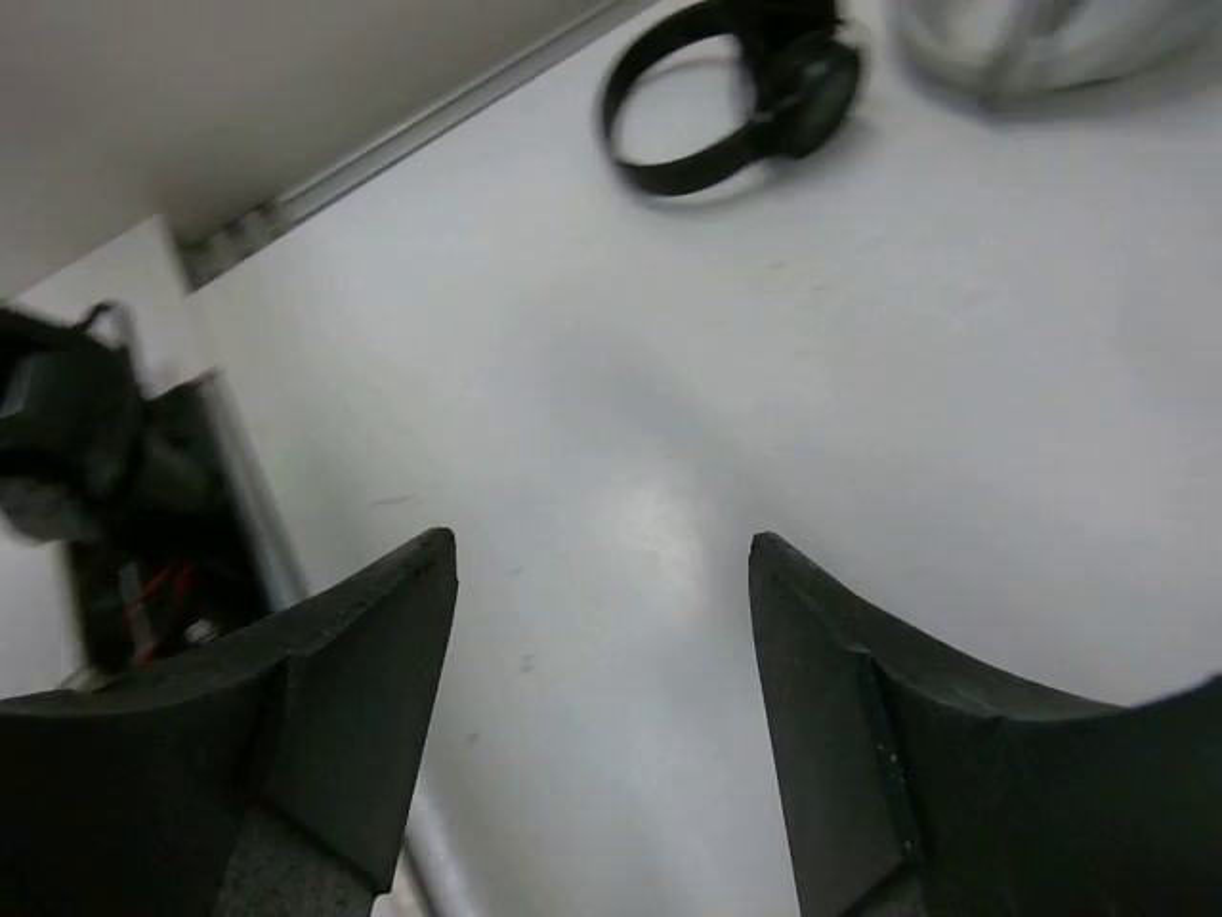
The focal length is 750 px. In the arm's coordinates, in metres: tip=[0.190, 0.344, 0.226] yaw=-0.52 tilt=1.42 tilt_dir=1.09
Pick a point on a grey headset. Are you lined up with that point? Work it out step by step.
Grey headset: at (1032, 39)
Spot straight below the gripper: (732, 737)
Error right in the picture ≈ 0.199 m
Error up in the picture ≈ 0.349 m
Picture right, in the arm's axes = (cos(yaw), sin(yaw)) = (cos(-0.52), sin(-0.52)) = (0.868, -0.497)
Picture up, in the arm's axes = (-sin(yaw), cos(yaw)) = (0.497, 0.868)
Move = error right × picture right + error up × picture up = 0.199 × (0.868, -0.497) + 0.349 × (0.497, 0.868) = (0.346, 0.204) m
Target = tip + move = (0.190, 0.344) + (0.346, 0.204) = (0.536, 0.548) m
Length of the move = √(0.346² + 0.204²) = 0.402 m
Lined up (within 0.02 m)? 0.402 ≥ 0.02, so no
